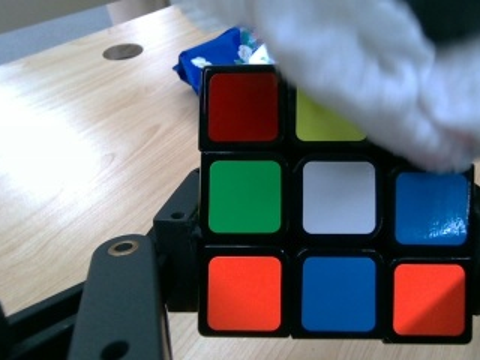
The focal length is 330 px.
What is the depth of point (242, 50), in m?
0.336
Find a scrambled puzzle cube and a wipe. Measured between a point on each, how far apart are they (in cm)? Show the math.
Scrambled puzzle cube: pixel (338, 225), depth: about 7.3 cm
Wipe: pixel (398, 83), depth: about 6.1 cm
Offset in the image plane: about 3.0 cm
Depth offset = 7.3 - 6.1 = 1.2 cm
Distance = sqrt(offset in the image plane^2 + depth offset^2) = sqrt(3.0^2 + 1.2^2) = 3.2 cm
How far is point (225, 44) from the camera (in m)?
0.331
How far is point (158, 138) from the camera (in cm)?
29.4
